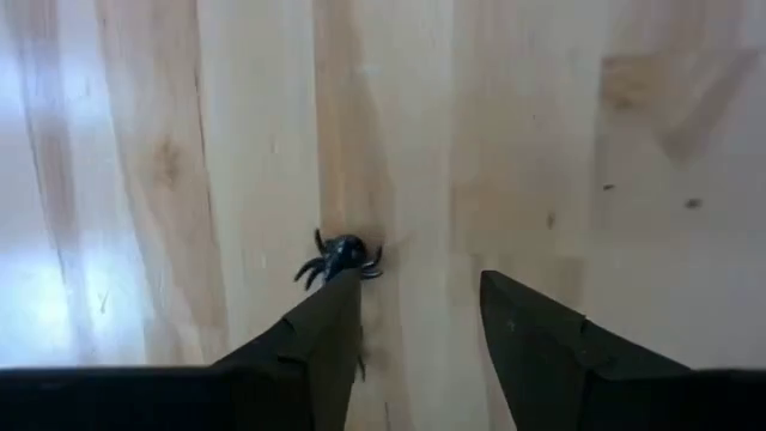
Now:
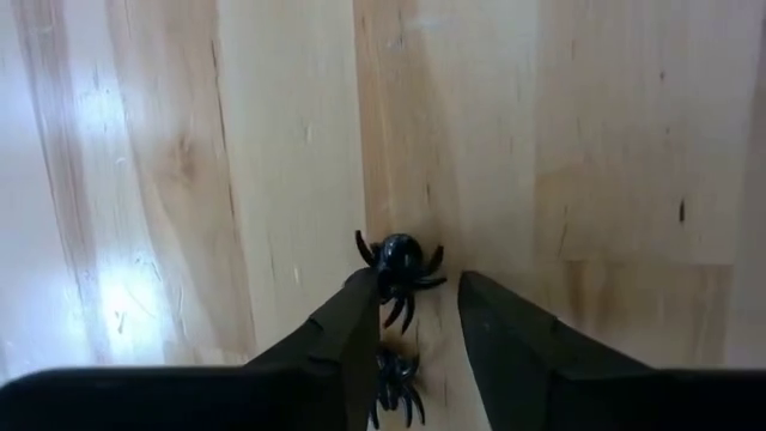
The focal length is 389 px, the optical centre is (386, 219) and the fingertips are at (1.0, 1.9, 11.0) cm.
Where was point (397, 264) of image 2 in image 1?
[346, 258]
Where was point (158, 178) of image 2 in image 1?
[143, 179]
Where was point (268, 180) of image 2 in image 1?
[241, 184]
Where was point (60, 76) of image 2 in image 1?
[53, 82]
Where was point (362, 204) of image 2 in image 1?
[318, 206]
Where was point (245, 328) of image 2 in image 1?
[219, 307]
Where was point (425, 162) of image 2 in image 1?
[369, 175]
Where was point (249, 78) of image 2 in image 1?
[227, 99]
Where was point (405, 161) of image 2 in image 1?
[353, 173]
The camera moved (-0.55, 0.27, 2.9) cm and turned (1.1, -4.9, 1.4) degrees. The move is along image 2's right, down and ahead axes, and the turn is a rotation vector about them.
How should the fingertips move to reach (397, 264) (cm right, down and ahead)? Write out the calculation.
Match in image 1: (346, 258)
Lens distortion: small
With the camera's turn undone = (346, 258) rotated by (-1.1, 4.9, -1.4) degrees = (380, 266)
Shift in x = 380 - 397 = -17 px
Pixels from centre = 380 - 386 = -6 px
Depth = (focal length * move right - pixels from centre * move ahead) / shift = (389 * (-0.55) - (-6) * 2.9) / (-17) = (-213.95 - (-17.4)) / (-17) = -196.55 / (-17) = 11.6 cm
Right of the camera = (x - centre x) * depth / focal length = (397 - 386) * 11.6 / 389 = 0.3 cm
Down from the camera = (y - centre y) * depth / focal length = (264 - 219) * 11.6 / 389 = 1.3 cm
From the fingertips = (right, down, depth) - fingertips = (0.3, 1.3, 11.6) - (1.0, 1.9, 11.0) = (-0.7, -0.6, 0.6) cm
Between the fingers? maybe
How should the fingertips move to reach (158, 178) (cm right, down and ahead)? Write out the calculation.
Match in image 1: (143, 179)
Lens distortion: small
With the camera's turn undone = (143, 179) rotated by (-1.1, 4.9, -1.4) degrees = (187, 194)
Shift in x = 187 - 158 = 29 px
Pixels from centre = 187 - 386 = -199 px
Depth = (focal length * move right - pixels from centre * move ahead) / shift = (389 * (-0.55) - (-199) * 2.9) / 29 = (-213.95 - (-577.1)) / 29 = 363.15 / 29 = 12.5 cm
Right of the camera = (x - centre x) * depth / focal length = (158 - 386) * 12.5 / 389 = -7.3 cm
Down from the camera = (y - centre y) * depth / focal length = (178 - 219) * 12.5 / 389 = -1.3 cm
From the fingertips = (right, down, depth) - fingertips = (-7.3, -1.3, 12.5) - (1.0, 1.9, 11.0) = (-8.3, -3.2, 1.5) cm
Between the fingers? no
